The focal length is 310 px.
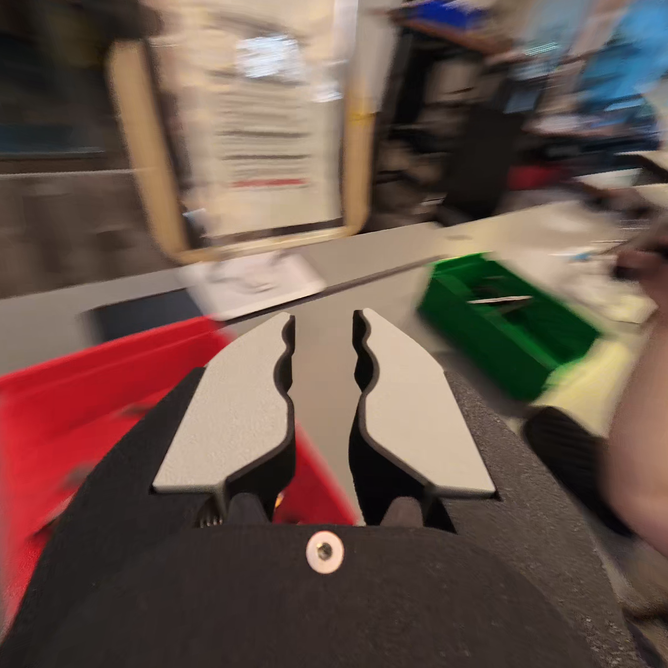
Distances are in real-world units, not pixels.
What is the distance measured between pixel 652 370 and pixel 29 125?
376.1cm

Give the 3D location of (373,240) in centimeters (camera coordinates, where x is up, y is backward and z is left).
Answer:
(25.0, -83.3, -10.6)

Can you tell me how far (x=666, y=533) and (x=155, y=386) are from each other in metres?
0.624

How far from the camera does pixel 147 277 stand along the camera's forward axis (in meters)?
0.549

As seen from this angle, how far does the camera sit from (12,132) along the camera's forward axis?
2237 mm

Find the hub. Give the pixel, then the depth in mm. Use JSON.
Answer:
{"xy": [498, 300], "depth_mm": 693}

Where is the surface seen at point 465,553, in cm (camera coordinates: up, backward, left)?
(-3.5, -5.0, -2.1)

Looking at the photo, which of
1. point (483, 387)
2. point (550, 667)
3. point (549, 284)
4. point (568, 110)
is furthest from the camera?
point (568, 110)

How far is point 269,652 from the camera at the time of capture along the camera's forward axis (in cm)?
3.9

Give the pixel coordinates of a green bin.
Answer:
[506,325]

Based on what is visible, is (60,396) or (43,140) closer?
(60,396)

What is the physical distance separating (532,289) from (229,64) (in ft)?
2.144

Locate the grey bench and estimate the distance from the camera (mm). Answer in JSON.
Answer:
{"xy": [15, 321], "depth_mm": 430}

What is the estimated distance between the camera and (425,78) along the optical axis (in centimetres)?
258.7

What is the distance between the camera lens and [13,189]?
1.833m

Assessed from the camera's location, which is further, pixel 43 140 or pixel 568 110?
pixel 568 110

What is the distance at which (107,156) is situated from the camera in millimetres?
2372

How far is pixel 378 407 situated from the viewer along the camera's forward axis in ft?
0.267

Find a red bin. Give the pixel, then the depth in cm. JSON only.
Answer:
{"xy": [79, 397], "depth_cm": 35.0}

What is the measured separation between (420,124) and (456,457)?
133.69 inches

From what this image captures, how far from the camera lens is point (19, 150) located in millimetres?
2090
